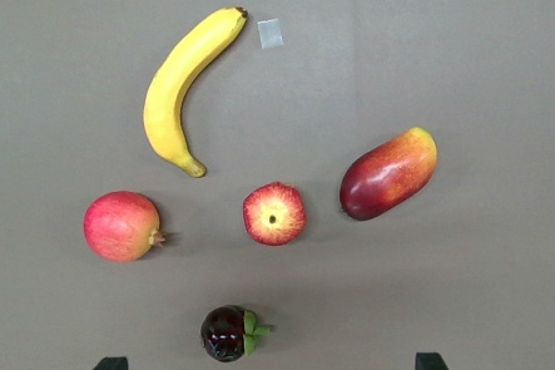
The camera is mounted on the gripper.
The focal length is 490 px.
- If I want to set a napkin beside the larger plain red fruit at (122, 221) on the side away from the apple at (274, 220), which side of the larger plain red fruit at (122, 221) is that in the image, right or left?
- left
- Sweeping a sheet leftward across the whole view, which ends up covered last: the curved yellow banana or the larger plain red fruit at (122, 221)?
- the larger plain red fruit
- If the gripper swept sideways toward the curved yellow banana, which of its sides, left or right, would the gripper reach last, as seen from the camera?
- left
